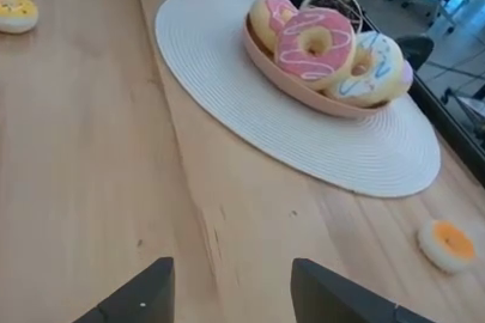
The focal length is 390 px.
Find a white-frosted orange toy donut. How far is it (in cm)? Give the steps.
Location: (368, 87)
Opposite edges: (355, 106), (393, 41)
Apparent span = √((393 - 355)² + (106 - 41)²) = 75 px
Physical span ≈ 7.3 cm
Distance = focal length × physical span / apparent span = 390 × 7.3 / 75 = 38.0 cm
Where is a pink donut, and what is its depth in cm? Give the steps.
Location: (315, 40)
Opposite edges: (297, 78), (338, 12)
Apparent span = √((338 - 297)² + (78 - 12)²) = 78 px
Physical span ≈ 7.6 cm
Distance = focal length × physical span / apparent span = 390 × 7.6 / 78 = 38.0 cm
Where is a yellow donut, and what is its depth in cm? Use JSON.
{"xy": [6, 12], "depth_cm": 31.1}
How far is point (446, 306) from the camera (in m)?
0.30
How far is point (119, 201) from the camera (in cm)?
25.4
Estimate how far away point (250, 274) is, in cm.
25.6
